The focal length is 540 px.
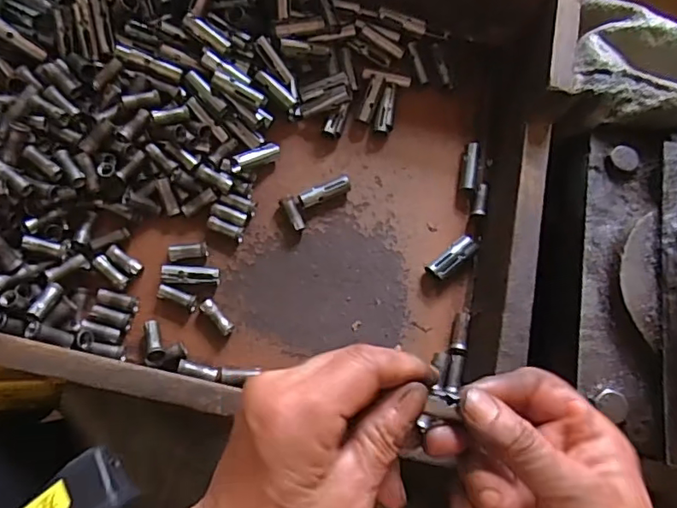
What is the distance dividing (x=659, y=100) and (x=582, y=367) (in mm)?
188

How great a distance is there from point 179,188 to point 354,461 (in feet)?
0.726

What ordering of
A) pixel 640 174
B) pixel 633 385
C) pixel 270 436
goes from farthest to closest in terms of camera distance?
pixel 640 174
pixel 633 385
pixel 270 436

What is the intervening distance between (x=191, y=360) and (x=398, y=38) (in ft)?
0.924

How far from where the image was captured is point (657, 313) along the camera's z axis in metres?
0.342

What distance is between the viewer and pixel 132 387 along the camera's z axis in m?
0.285

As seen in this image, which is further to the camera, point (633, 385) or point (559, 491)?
point (633, 385)

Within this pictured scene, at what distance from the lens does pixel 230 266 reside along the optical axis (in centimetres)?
36.3

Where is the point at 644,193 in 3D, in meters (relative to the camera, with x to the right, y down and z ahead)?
(0.206, -0.041, 0.378)

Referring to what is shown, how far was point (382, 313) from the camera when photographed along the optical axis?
0.370m

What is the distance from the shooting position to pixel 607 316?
0.355 meters

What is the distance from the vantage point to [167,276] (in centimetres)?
34.6

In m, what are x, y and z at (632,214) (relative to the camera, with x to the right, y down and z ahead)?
(0.194, -0.027, 0.371)

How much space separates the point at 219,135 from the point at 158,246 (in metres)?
0.088

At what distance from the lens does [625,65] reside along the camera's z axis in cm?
38.4

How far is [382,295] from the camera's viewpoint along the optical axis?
373mm

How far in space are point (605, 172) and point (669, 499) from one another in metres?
0.218

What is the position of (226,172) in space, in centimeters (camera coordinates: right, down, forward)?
(-7.8, -5.6, 37.0)

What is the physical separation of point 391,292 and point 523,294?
0.086 meters

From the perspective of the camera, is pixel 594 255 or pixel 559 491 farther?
pixel 594 255

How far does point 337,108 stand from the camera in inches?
15.38

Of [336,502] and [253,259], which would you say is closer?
[336,502]

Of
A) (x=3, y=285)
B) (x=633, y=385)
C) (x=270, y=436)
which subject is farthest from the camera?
(x=633, y=385)
